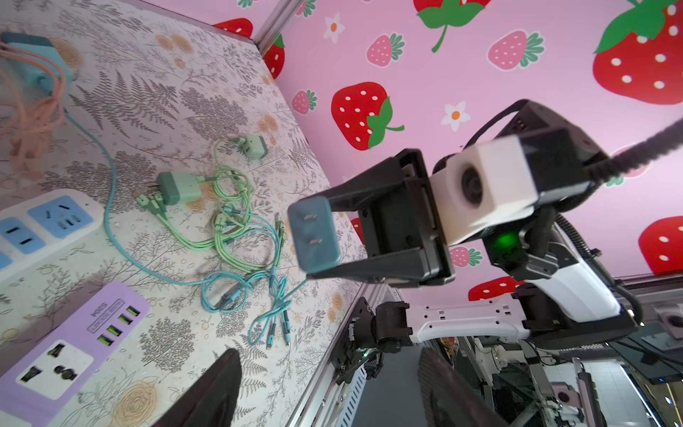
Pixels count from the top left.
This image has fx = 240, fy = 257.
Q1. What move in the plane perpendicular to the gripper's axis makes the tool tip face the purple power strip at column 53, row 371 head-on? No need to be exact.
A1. Left: 24 centimetres / down: 11 centimetres.

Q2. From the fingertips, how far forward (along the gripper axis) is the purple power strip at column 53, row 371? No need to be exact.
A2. About 7 centimetres.

